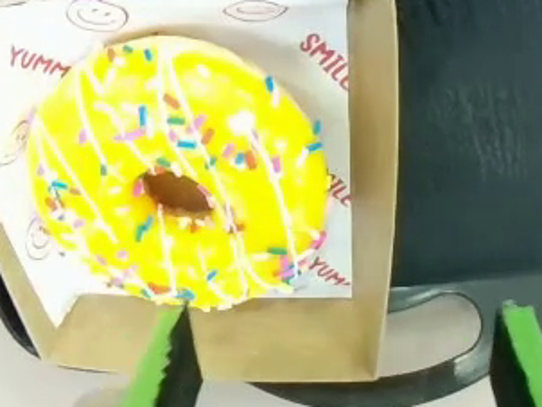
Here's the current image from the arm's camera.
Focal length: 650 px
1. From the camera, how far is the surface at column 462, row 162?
Approximately 8.4 inches.
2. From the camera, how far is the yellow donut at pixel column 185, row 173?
Approximately 7.2 inches.
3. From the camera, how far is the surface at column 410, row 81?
Approximately 7.8 inches.
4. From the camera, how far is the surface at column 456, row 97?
Approximately 7.8 inches.
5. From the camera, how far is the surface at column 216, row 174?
Approximately 7.1 inches.
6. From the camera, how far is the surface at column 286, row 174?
Approximately 7.0 inches.
